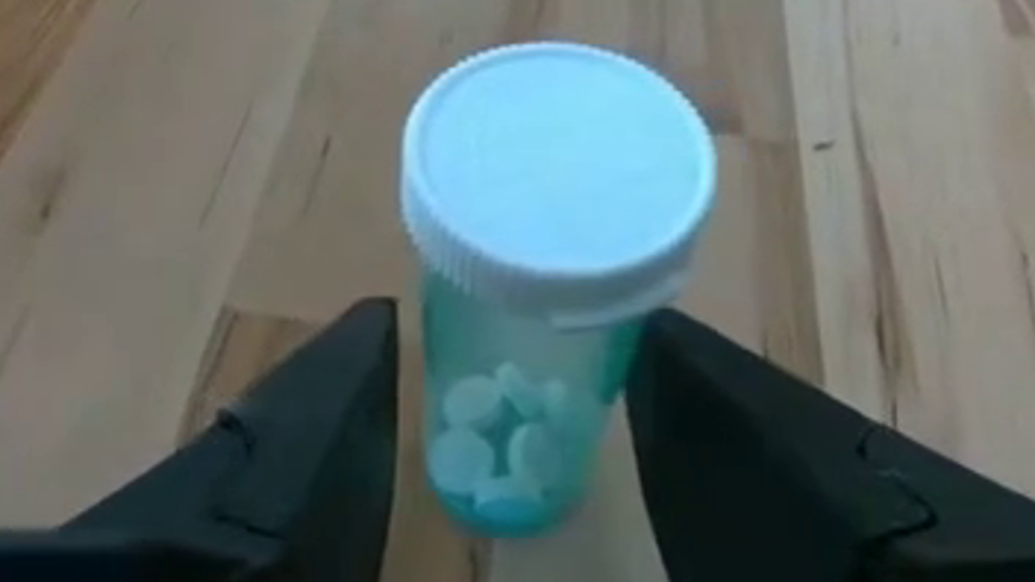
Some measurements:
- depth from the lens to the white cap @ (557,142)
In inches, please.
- Depth: 3.2 inches.
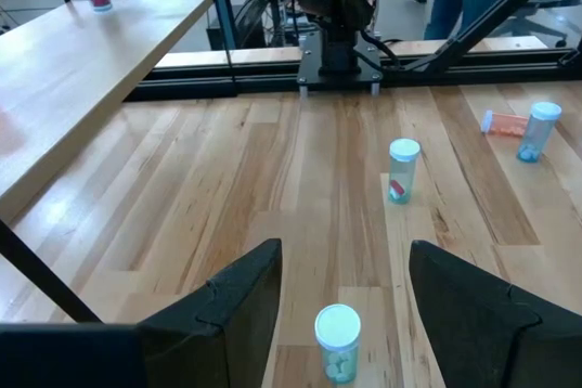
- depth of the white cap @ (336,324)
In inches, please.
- Depth: 7.8 inches.
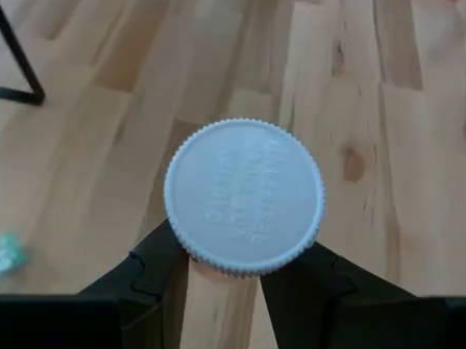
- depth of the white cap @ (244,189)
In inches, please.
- Depth: 2.8 inches.
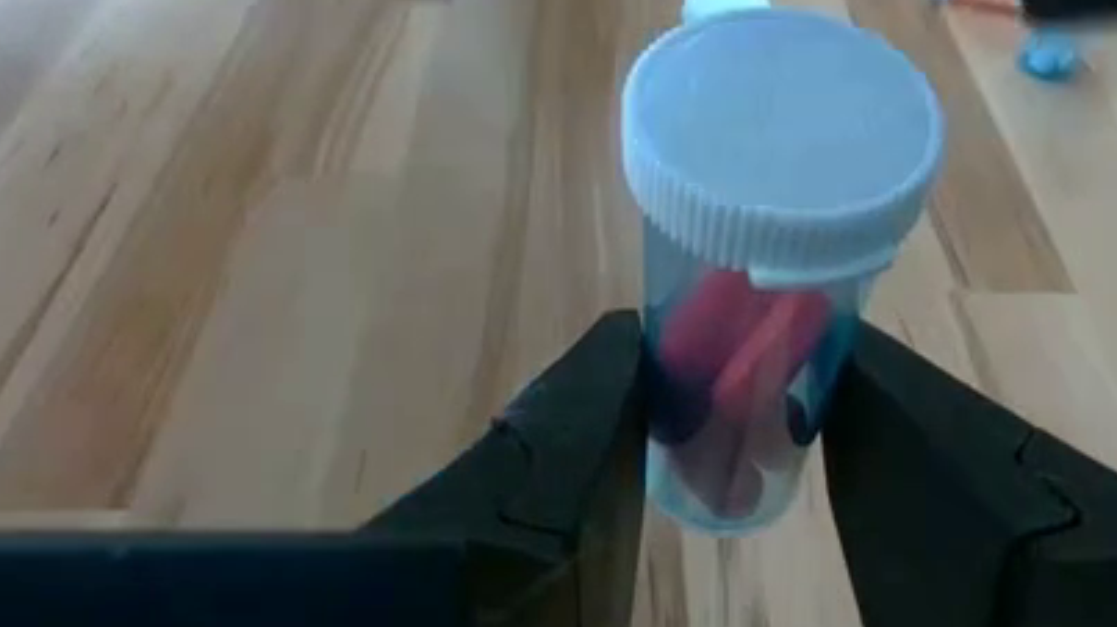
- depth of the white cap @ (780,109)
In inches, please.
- Depth: 2.8 inches.
